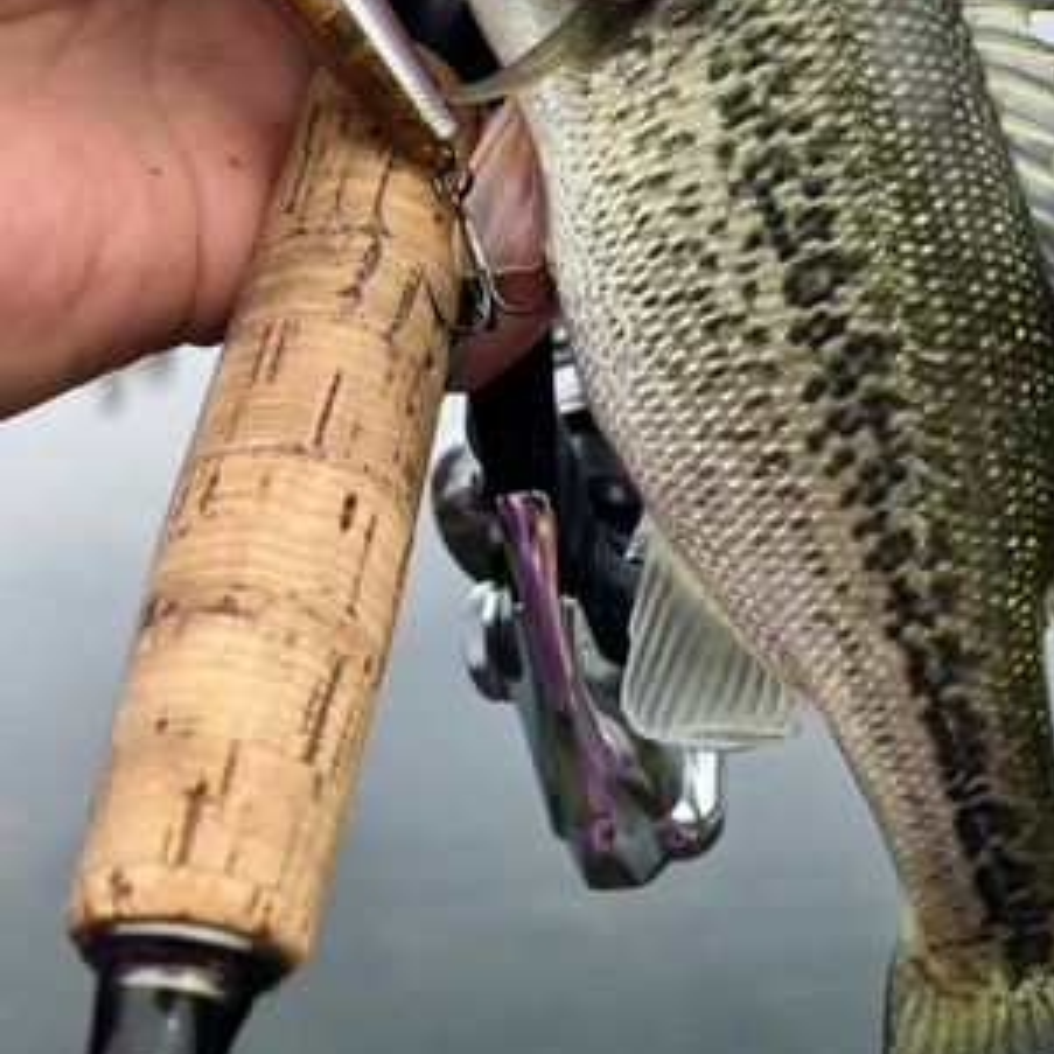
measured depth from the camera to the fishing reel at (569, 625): 32.0 cm.
